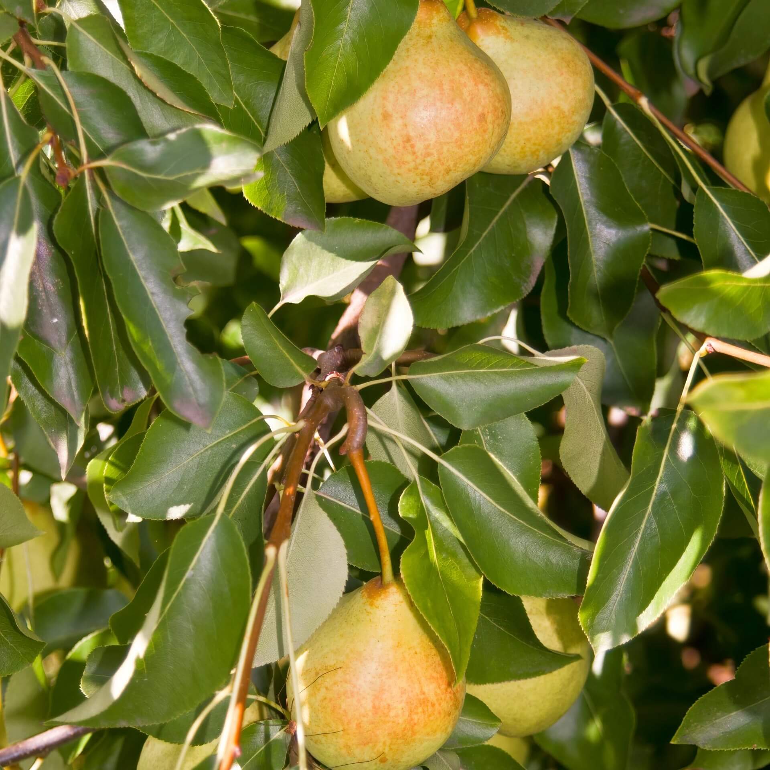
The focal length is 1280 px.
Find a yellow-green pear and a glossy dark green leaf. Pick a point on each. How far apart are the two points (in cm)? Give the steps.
Yellow-green pear: at (534, 86), depth ≈ 49.6 cm
Glossy dark green leaf: at (654, 528), depth ≈ 46.9 cm
Gap in the image plane ≈ 17.3 cm
Depth gap = 49.6 − 46.9 = 2.7 cm
Total distance = √(gap in the image plane² + depth gap²) = √(17.3² + 2.7²) = 17.5 cm
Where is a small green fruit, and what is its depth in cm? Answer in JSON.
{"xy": [545, 688], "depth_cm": 55.8}
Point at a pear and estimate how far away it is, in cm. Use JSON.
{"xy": [330, 165], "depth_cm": 52.3}
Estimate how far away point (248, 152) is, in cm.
39.5
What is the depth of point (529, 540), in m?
0.471
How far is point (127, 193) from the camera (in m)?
0.412
